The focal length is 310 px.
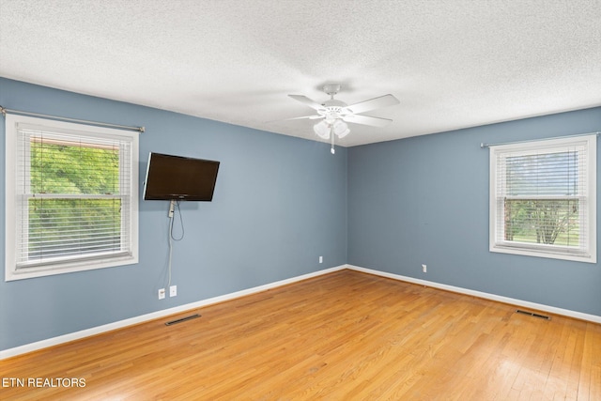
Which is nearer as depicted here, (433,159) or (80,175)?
(80,175)

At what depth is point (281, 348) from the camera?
2906 millimetres

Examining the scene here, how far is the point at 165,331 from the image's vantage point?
3.25m

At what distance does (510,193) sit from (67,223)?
5261 mm

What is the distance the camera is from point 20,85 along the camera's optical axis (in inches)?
108

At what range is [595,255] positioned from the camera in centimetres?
347

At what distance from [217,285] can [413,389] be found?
2.70 metres

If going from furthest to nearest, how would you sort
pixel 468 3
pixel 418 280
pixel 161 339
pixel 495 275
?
pixel 418 280
pixel 495 275
pixel 161 339
pixel 468 3

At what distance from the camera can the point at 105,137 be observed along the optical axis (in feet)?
10.6

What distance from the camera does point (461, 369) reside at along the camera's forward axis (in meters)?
2.56

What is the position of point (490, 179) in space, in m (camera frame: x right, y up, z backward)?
(2.63, 0.29, -4.24)

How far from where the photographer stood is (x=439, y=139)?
4793mm

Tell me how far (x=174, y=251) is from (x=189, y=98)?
1.81 m

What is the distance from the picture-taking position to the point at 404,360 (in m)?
2.71

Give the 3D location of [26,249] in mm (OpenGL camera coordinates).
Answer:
(-2518, -449, -2820)

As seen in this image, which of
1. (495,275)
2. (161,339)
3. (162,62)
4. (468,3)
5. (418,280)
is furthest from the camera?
(418,280)

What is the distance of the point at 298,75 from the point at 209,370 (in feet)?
8.47

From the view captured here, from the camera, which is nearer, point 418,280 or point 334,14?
point 334,14

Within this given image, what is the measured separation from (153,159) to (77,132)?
74 centimetres

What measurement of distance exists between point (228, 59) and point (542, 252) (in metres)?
4.25

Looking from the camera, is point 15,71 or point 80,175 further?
point 80,175

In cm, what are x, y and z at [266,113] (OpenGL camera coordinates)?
(-42, 108, -378)

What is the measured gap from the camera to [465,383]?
237cm
